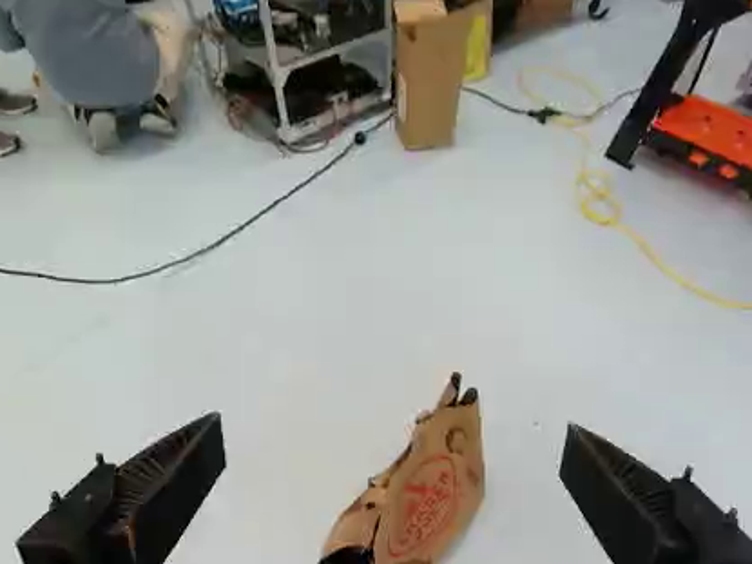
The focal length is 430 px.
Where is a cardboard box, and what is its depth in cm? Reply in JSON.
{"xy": [430, 69], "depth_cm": 149.1}
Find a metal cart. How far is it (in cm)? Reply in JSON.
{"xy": [319, 55], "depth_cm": 148.0}
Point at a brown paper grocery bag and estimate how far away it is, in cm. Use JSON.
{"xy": [423, 515], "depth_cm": 73.9}
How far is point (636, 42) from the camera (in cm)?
249.7
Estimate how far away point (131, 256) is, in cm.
129.7
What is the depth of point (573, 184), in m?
1.600
